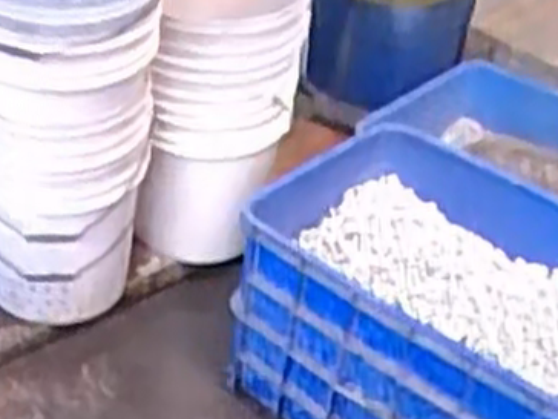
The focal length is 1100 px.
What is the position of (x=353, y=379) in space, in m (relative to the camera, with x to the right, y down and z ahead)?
(0.112, 0.262, 1.723)

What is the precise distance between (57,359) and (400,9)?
101.7cm

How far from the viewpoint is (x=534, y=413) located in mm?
1552

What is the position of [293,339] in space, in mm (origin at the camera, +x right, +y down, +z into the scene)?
(22, 208, 1778)

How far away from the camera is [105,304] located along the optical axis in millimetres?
1959

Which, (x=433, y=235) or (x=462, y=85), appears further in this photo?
(x=462, y=85)

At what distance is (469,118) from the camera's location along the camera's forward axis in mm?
2357

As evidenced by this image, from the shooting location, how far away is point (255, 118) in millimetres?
1912

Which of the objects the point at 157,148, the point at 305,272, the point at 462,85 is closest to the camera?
the point at 305,272

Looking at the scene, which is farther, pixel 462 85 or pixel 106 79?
pixel 462 85

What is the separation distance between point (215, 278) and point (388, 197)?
0.358m

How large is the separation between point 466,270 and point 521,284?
9.4 cm

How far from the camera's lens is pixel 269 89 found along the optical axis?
6.183 ft

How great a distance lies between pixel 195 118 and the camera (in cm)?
186.5

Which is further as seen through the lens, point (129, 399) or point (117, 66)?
point (129, 399)

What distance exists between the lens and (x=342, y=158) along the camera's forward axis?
207.3 centimetres

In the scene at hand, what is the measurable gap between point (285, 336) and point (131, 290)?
43.2 cm

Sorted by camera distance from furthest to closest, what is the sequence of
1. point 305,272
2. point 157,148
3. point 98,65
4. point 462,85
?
point 462,85 > point 157,148 > point 305,272 > point 98,65

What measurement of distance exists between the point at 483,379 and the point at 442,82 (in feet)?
3.064

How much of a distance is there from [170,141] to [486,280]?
0.585m

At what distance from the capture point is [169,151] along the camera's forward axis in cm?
190.1

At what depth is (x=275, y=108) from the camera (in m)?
1.927

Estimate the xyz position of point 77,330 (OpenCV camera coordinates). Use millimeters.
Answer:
(-359, 217, 1940)
